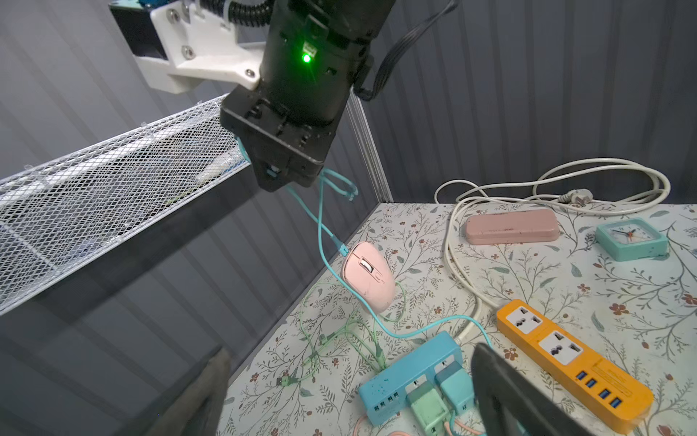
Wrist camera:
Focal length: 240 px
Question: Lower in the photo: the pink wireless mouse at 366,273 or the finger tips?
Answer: The finger tips.

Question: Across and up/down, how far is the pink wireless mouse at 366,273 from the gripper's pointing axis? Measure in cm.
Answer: Right: 2.2 cm; down: 10.7 cm.

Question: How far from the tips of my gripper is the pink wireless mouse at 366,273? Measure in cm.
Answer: 21.0 cm.

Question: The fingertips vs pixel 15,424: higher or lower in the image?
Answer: Higher.

